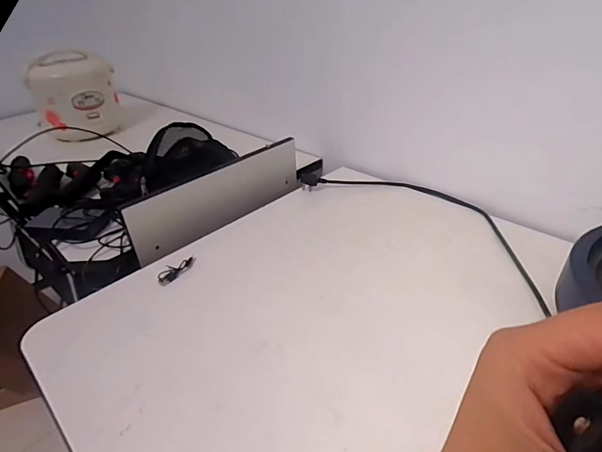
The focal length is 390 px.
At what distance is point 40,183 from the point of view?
90.7 cm

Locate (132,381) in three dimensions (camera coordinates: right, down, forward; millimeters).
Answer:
(-192, 178, 444)

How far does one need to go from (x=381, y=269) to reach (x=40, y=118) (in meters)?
1.192

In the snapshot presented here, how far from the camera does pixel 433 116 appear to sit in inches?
32.45

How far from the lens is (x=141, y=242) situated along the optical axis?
2.171 ft

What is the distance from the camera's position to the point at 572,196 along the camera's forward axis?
0.639m

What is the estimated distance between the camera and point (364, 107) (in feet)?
2.918

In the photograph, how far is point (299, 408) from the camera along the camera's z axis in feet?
1.389

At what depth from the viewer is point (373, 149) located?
862 mm

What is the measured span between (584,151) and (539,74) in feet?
0.569

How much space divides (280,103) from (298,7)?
284mm

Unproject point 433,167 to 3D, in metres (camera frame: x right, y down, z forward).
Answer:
(0.278, -0.122, 0.810)

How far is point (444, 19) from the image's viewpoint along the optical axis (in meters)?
0.808

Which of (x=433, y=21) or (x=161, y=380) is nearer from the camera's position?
(x=161, y=380)

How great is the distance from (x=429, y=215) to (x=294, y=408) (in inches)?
17.33

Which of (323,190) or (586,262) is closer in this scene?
(586,262)

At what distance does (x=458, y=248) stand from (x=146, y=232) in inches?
20.65

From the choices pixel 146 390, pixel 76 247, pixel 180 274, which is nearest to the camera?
pixel 146 390

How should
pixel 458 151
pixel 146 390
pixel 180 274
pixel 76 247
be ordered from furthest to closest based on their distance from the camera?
pixel 458 151 > pixel 76 247 > pixel 180 274 > pixel 146 390

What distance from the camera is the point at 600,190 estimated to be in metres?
0.605

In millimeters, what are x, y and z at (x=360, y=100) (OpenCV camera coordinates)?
(138, -291, 901)

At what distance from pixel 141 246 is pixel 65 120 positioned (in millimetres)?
706
